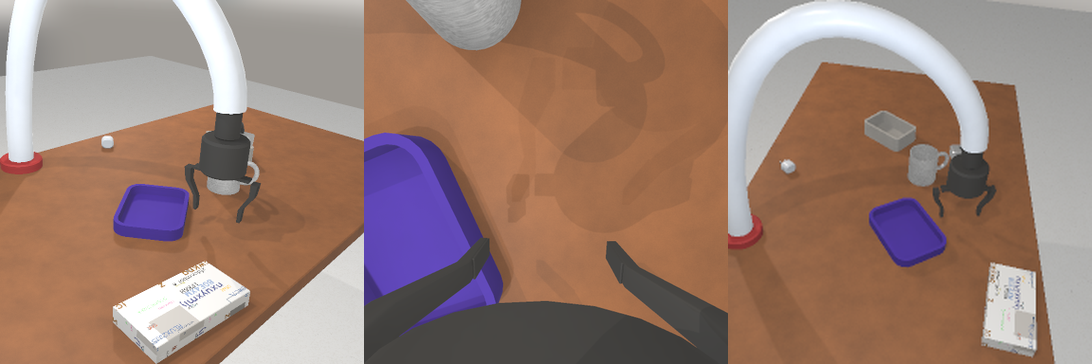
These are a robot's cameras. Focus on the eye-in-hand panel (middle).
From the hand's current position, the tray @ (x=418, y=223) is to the left.
